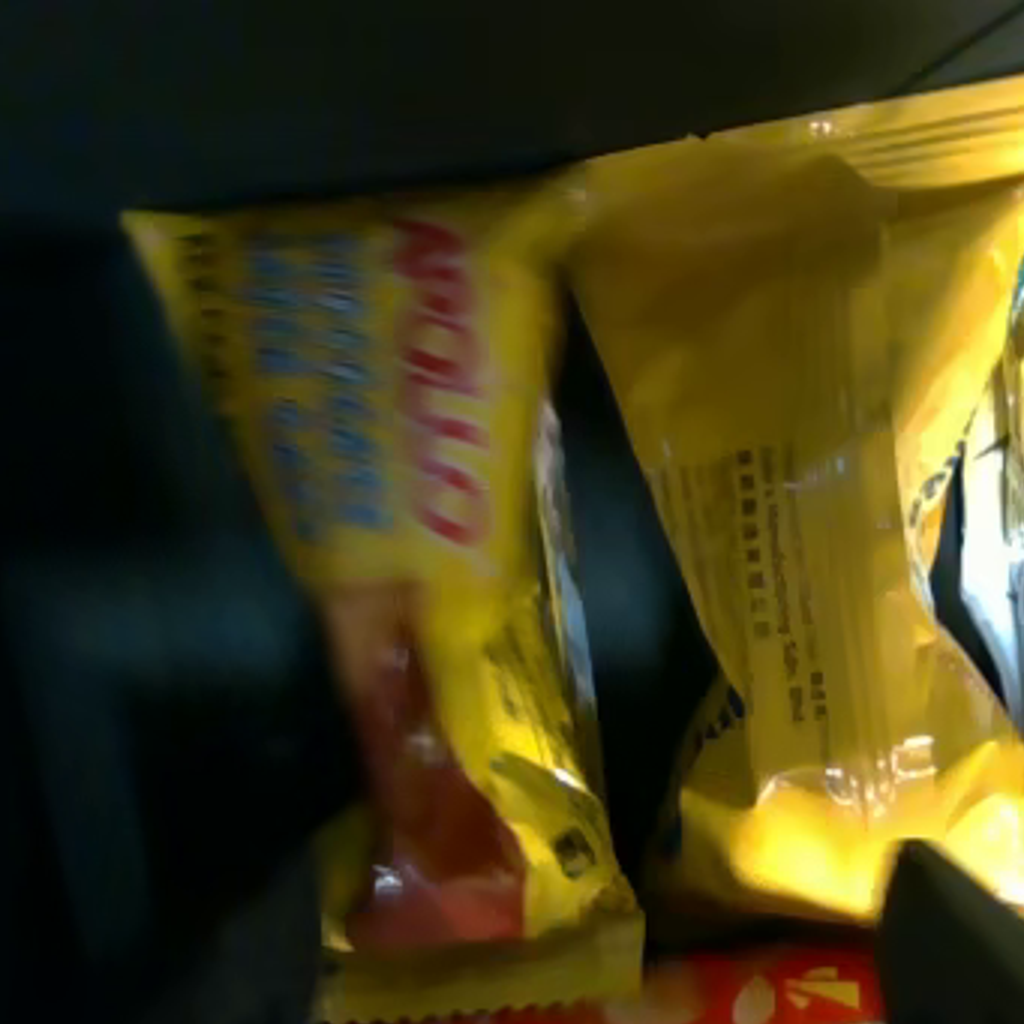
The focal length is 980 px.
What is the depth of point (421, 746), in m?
0.107
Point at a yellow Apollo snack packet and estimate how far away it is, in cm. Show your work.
Pixel: (361, 310)
Edges: (347, 202), (426, 1012)
Size in pixels = sqrt((426 - 347)^2 + (1012 - 202)^2) = 814 px
True size ≈ 9.4 cm
Depth = focal length * true size / size in pixels = 980 * 9.4 / 814 = 11.3 cm
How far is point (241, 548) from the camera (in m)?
0.132
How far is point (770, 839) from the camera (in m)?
0.113
